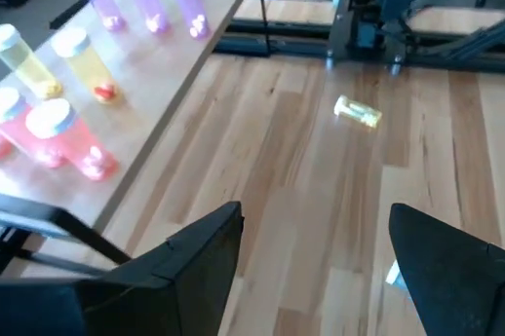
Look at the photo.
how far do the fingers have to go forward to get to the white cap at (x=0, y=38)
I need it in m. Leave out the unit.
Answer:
0.179
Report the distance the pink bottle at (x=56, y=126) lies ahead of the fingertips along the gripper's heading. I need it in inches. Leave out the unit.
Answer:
3.8
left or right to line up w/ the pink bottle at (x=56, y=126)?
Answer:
left
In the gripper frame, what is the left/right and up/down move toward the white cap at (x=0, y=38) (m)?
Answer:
left by 0.252, up by 0.064
